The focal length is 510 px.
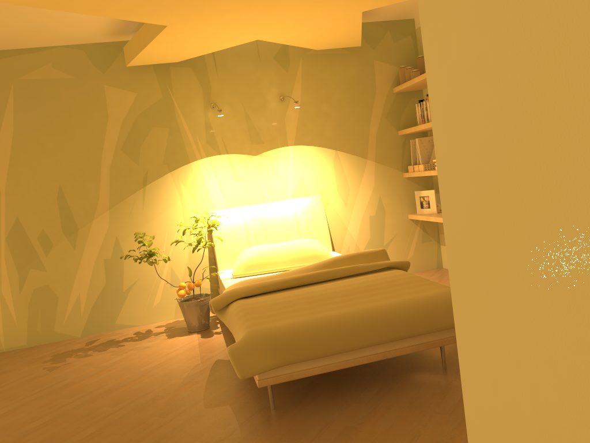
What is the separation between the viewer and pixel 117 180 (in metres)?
4.31

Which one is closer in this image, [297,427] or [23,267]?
[297,427]

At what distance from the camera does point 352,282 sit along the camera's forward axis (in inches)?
119

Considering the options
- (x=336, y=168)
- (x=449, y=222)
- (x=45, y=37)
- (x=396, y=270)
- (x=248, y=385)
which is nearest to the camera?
(x=449, y=222)

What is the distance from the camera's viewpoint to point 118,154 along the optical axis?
4298 mm

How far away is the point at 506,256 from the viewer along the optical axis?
67 cm

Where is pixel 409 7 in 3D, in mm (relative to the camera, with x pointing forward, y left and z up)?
(4442, -994, 1861)

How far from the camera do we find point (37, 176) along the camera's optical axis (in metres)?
4.17

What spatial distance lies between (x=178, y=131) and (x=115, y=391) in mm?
2275

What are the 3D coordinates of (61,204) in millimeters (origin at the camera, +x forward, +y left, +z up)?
(4222, 1931, 140)

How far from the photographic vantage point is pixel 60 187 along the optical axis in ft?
13.8

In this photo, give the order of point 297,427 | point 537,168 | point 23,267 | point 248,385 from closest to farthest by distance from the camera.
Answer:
point 537,168, point 297,427, point 248,385, point 23,267

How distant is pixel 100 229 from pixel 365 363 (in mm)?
2793

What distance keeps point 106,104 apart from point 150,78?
421 mm

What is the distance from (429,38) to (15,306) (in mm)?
4334

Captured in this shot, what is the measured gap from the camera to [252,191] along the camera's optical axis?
457 centimetres

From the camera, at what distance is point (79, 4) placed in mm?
2736

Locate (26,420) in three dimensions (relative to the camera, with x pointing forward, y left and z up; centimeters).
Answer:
(274, 144, -106)

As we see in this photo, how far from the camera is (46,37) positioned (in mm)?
3907

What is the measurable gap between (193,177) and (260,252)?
0.99 meters

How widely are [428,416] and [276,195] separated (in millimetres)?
2764

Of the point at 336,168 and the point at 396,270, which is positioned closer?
the point at 396,270

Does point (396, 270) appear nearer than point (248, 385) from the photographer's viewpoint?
No
